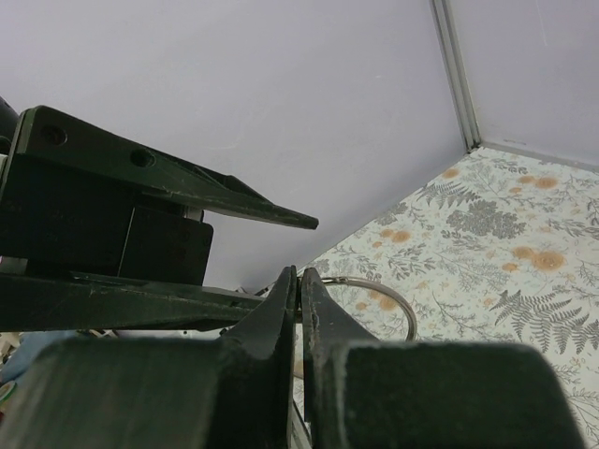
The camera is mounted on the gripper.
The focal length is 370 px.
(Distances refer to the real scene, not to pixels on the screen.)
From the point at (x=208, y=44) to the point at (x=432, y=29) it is 515 mm.
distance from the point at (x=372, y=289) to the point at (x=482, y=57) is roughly 575 mm
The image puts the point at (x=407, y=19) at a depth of 810 mm.
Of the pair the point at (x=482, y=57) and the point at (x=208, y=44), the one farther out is the point at (x=482, y=57).
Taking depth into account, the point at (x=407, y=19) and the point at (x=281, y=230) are 560 mm apart.
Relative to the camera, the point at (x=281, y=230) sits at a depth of 899 mm.
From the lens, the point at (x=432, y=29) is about 839 mm away.
